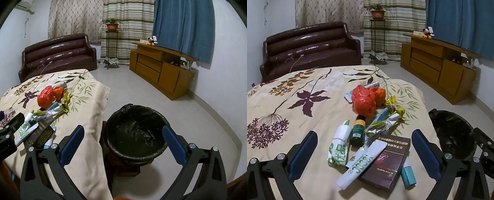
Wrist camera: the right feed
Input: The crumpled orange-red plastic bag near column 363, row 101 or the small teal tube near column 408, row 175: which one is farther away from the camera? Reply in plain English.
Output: Between the crumpled orange-red plastic bag near column 363, row 101 and the small teal tube near column 408, row 175, the more distant from the lens is the crumpled orange-red plastic bag.
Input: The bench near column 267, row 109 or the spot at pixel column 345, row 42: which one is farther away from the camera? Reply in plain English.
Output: Between the bench near column 267, row 109 and the spot at pixel column 345, row 42, the more distant from the lens is the spot at pixel column 345, row 42.
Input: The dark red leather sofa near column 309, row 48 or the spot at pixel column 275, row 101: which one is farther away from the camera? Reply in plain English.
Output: Between the dark red leather sofa near column 309, row 48 and the spot at pixel column 275, row 101, the more distant from the lens is the dark red leather sofa near column 309, row 48.
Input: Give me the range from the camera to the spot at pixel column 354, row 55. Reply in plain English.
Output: Looking through the camera, the spot at pixel column 354, row 55 is about 207 cm away.
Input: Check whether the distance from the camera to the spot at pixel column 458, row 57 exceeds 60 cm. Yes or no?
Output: yes
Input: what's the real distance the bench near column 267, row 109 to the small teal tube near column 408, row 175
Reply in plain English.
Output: The Euclidean distance from the bench near column 267, row 109 to the small teal tube near column 408, row 175 measures 41 cm.
